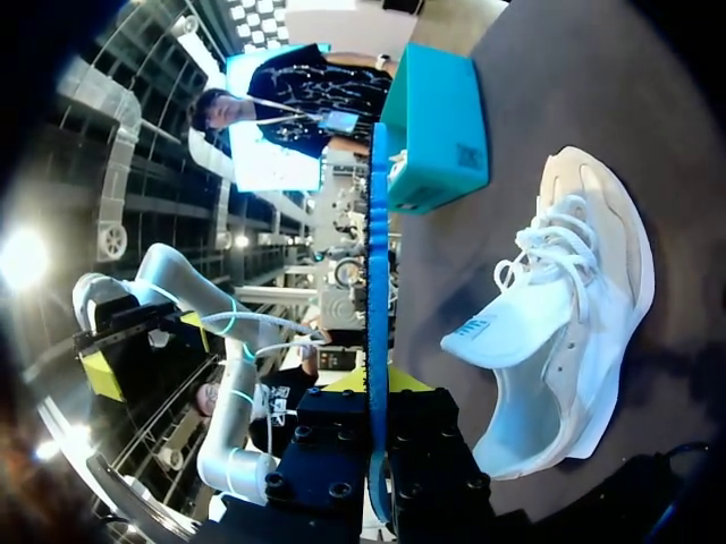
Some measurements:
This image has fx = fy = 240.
In terms of depth, which comes first from the camera: the spot at [284, 272] or the spot at [499, 358]?
A. the spot at [499, 358] B. the spot at [284, 272]
A.
In terms of depth, which comes first from the camera: the spot at [236, 173] or the spot at [422, 379]?
A. the spot at [422, 379] B. the spot at [236, 173]
A.
In terms of depth, which comes first from the camera: the spot at [439, 372] or the spot at [546, 152]?
A. the spot at [439, 372] B. the spot at [546, 152]
B.
How far are the spot at [546, 152] and the spot at [439, 372] from each other?
A. 48.1 centimeters B. 27.4 centimeters C. 15.7 centimeters
A.
The spot at [209, 162] is how far from the camera?
A. 108.9 centimeters B. 205.7 centimeters C. 57.7 centimeters D. 388.5 centimeters
D.
